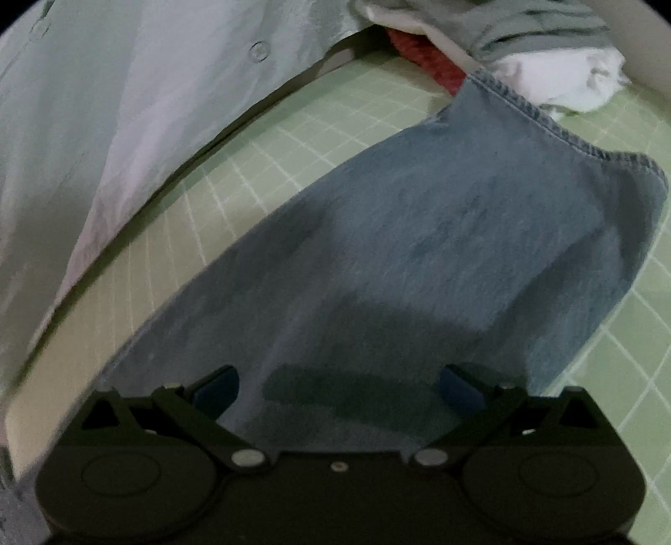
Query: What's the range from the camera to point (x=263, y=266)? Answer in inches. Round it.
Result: Somewhere near 9 in.
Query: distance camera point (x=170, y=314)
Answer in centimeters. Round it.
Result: About 23 cm.
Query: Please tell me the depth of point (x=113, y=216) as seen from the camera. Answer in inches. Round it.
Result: Estimated at 13 in.
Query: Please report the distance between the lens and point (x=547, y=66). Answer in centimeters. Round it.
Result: Depth: 18 cm.
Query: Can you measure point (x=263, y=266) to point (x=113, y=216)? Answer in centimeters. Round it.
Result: 30 cm
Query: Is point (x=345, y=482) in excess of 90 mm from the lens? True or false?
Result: False
